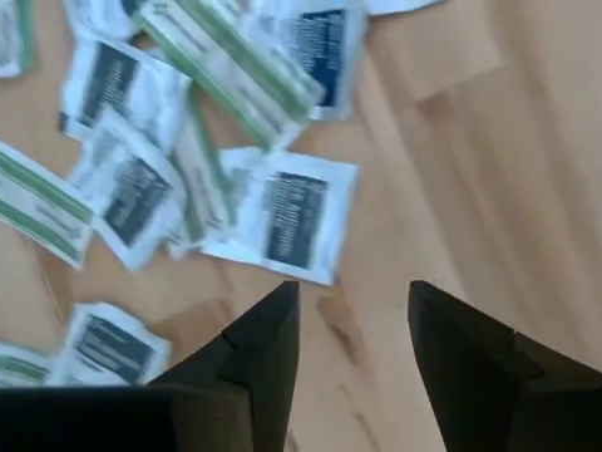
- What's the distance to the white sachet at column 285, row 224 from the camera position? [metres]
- approx. 0.167 metres
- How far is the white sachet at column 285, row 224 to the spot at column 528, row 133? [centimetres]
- approx. 9.8 centimetres
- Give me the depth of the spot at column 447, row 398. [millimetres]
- approx. 80 millimetres
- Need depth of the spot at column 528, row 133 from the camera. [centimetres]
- approx. 14.4 centimetres
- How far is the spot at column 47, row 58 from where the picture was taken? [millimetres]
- approx. 187 millimetres
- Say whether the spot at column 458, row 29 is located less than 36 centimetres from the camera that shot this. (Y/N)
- Y
